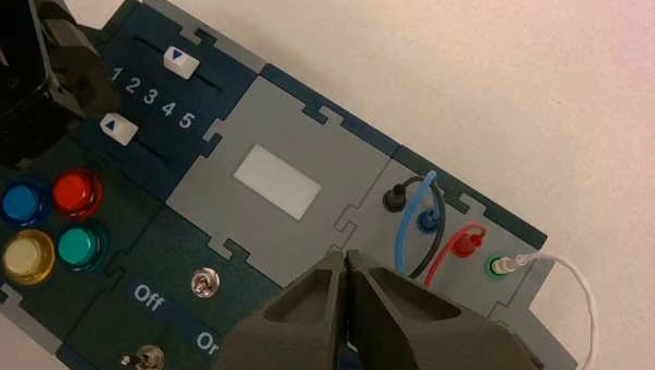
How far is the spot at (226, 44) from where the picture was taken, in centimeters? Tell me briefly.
Along the camera's viewing axis, the spot at (226, 44) is 29.9 cm out.
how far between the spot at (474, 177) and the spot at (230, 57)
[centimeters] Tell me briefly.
The straight-line distance between the spot at (474, 177) and the spot at (230, 57) is 20.2 cm.
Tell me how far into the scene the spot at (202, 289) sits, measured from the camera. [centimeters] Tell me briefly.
Relative to the camera, the spot at (202, 289) sits at a depth of 26.9 cm.
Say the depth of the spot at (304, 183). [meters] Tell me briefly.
Along the camera's viewing axis, the spot at (304, 183) is 0.279 m out.
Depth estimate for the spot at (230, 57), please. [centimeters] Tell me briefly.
The distance between the lens and the spot at (230, 57) is 29.7 cm.
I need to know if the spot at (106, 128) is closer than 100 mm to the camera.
no
